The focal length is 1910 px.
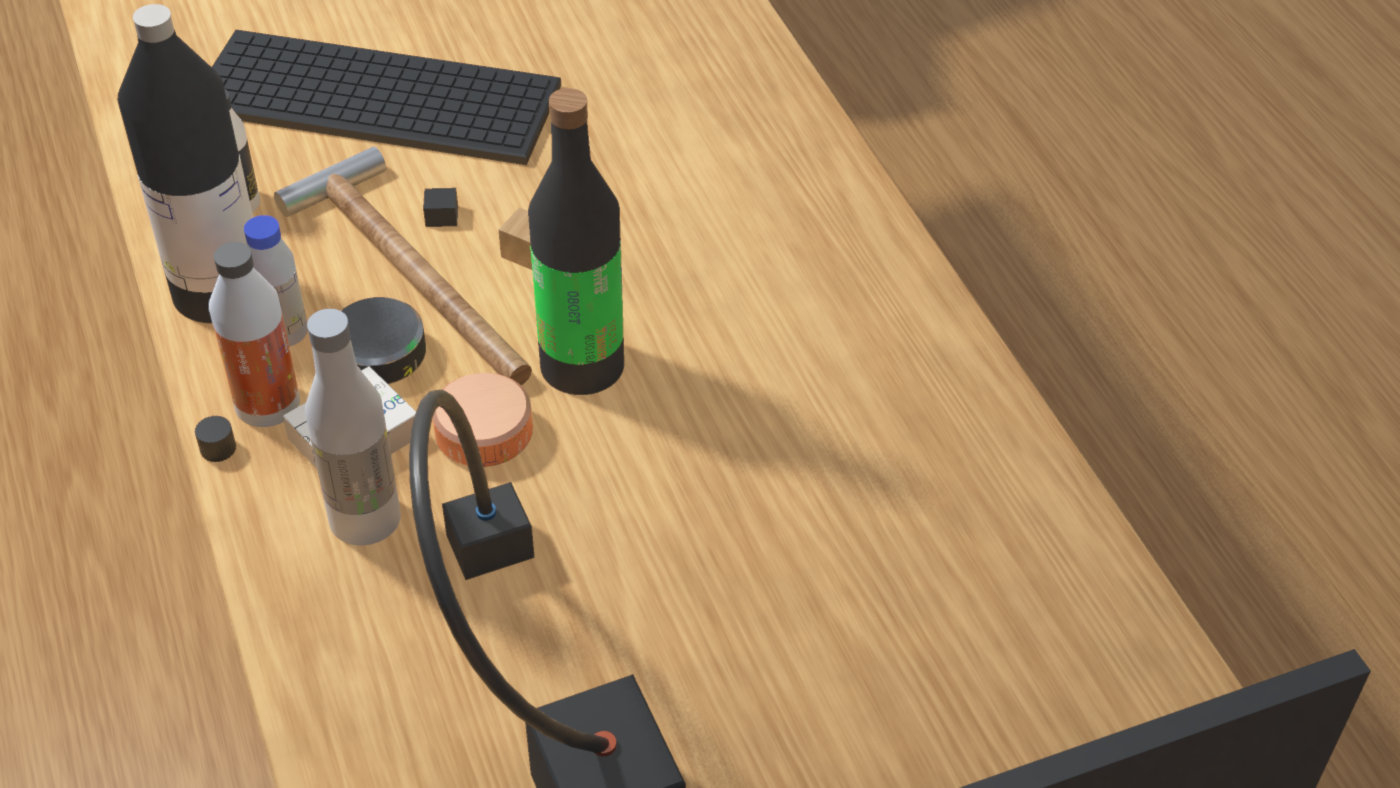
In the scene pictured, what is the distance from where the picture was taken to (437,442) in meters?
1.64

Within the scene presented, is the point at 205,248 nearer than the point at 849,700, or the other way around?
the point at 849,700

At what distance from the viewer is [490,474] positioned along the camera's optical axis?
162.6cm

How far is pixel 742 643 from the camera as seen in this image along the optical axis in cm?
151.0

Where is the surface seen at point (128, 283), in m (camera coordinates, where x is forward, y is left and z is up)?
(2.840, 0.851, 0.165)

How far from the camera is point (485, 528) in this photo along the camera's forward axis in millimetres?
1528

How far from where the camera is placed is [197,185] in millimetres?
1626

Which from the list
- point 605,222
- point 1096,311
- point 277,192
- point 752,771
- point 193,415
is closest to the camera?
point 752,771

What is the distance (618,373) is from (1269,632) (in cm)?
113.0

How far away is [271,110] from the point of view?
1.93 meters

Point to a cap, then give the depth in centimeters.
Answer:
[215, 438], 161.6 centimeters

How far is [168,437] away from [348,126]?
0.88 m

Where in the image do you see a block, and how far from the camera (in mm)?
[440,207], 1819 mm

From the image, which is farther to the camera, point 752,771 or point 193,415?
point 193,415

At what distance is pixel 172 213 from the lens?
1.65 metres

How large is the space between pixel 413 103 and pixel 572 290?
17.34 inches

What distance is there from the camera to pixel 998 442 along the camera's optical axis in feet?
5.43

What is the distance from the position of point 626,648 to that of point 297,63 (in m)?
0.81

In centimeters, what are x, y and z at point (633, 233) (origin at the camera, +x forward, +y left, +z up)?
(183.1, 6.4, 15.4)
